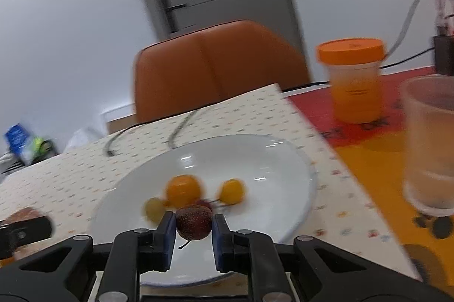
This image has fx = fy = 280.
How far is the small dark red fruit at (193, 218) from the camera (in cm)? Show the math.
Physical span ≈ 1.7 cm
Edge pixels: (192, 205), (197, 240)
Apparent span = √((197 - 192)² + (240 - 205)²) = 35 px
Depth = focal length × physical span / apparent span = 280 × 1.7 / 35 = 13.6 cm
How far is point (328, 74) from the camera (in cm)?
34.5
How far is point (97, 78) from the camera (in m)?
1.73
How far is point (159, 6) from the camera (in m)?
1.52
